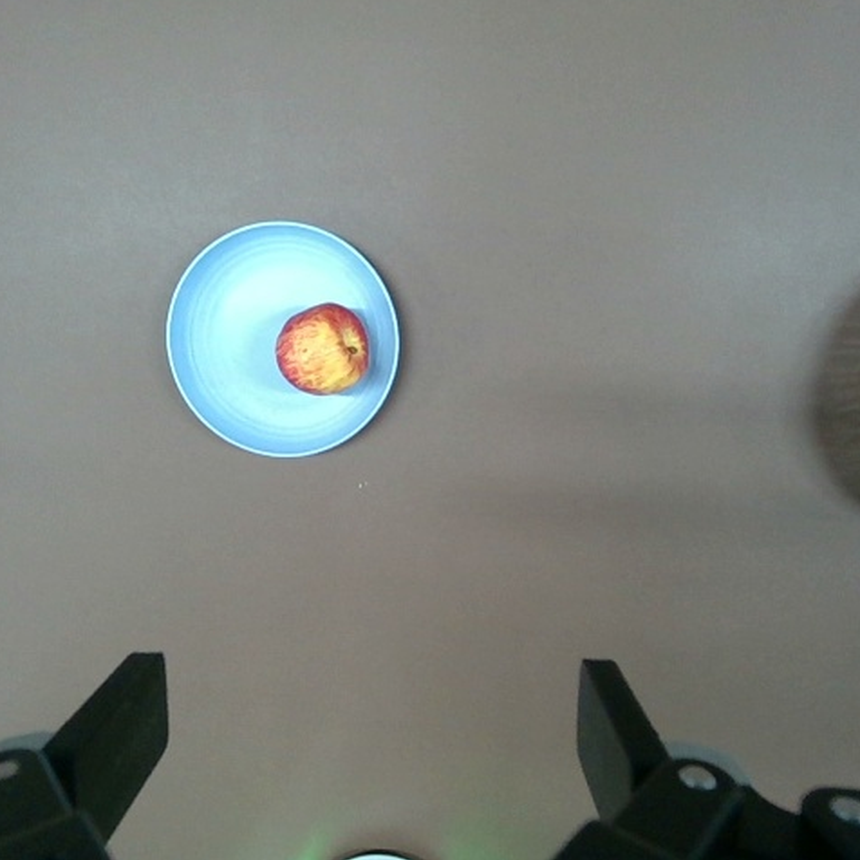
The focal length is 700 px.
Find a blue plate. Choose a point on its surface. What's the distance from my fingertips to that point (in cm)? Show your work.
Where the fingertips would meet: at (373, 700), depth: about 16.4 cm
Blue plate: at (264, 273), depth: about 60.2 cm
Forward = object depth - fingertip depth = 60.2 - 16.4 = 43.8 cm
Right of the fingertips: about -12.1 cm
Down from the fingertips: about -20.2 cm
Total distance = sqrt(forward^2 + right^2 + down^2) = sqrt(43.8^2 + (-12.1)^2 + (-20.2)^2) = 49.7 cm
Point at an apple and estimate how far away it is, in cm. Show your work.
Location: (322, 345)
Opposite edges: (277, 349), (367, 349)
Apparent size = 367 - 277 = 90 px
Physical size: about 7.2 cm
Distance from the camera = focal length * physical size / apparent size = 700 * 7.2 / 90 = 56.0 cm
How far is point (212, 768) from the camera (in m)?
0.70
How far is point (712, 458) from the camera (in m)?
0.63
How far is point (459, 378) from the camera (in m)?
0.62
